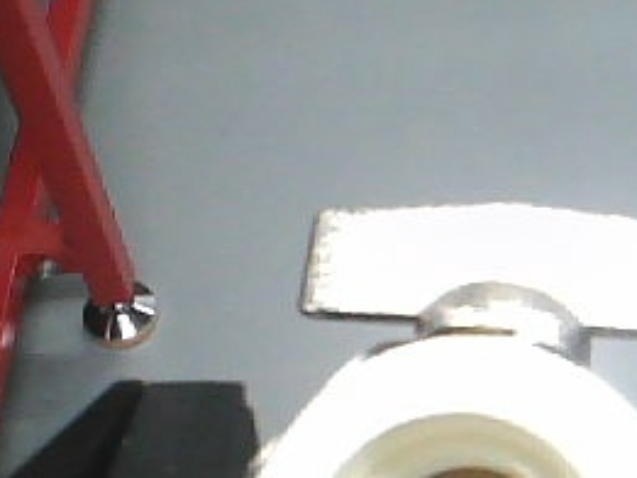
The distance from the camera to the spot at <552, 6> is 1.63 metres.
The image puts the spot at <421, 432> at a depth of 0.11 metres.
From the viewpoint of this photo, the spot at <257, 367> is 1.33 metres away.
The depth of the spot at <59, 271> is 1.30 metres.
The distance between the lens and the spot at <169, 59> is 1.62 metres.
In camera coordinates, the spot at <594, 423> has a depth of 0.11 metres.
From the lens, the spot at <574, 35> is about 1.59 metres away.
